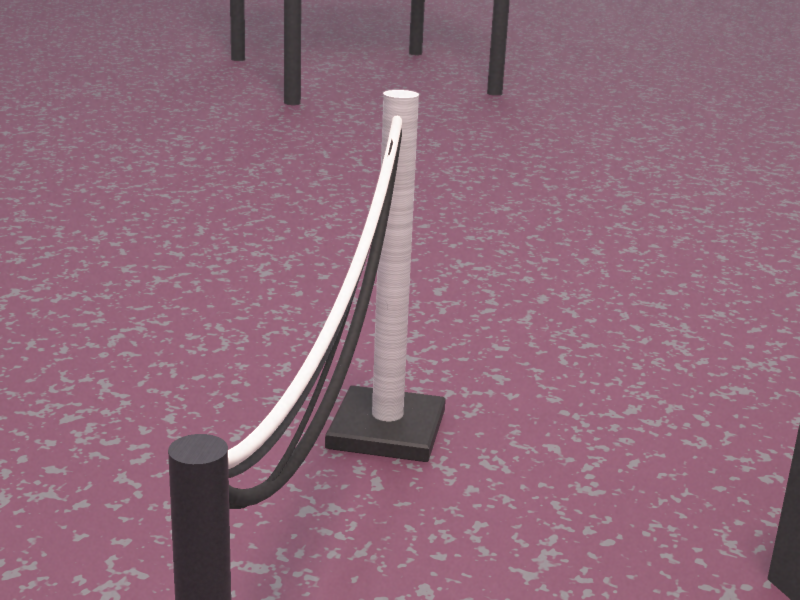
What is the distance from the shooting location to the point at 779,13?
312.4 cm

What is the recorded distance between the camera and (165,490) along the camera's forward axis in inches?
30.89

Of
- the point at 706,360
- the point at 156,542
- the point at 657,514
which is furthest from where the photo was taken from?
the point at 706,360

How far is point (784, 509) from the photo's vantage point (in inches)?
27.39

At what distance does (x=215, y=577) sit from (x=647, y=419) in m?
0.550

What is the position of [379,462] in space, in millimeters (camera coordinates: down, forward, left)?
(121, 831, 15)

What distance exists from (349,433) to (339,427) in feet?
0.038

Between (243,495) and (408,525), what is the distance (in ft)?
0.981

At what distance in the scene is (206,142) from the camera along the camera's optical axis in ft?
5.353

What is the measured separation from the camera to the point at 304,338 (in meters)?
1.025

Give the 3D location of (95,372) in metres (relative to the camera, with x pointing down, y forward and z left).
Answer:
(0.062, 0.946, 0.259)

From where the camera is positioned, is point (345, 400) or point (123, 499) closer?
point (123, 499)

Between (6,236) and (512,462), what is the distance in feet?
2.249

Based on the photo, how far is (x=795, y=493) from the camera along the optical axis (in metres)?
0.685

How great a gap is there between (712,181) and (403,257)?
0.874 metres

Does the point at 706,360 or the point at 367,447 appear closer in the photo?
the point at 367,447

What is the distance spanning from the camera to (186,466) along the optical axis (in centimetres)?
41.1

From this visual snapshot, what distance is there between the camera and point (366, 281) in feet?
2.373

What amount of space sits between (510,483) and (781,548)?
7.69 inches

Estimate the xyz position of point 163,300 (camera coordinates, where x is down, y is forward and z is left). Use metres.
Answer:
(0.000, 1.092, 0.232)

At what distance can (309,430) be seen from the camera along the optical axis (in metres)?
0.608

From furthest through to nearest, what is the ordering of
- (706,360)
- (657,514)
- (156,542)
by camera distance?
(706,360)
(657,514)
(156,542)

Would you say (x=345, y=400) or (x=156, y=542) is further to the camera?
(x=345, y=400)
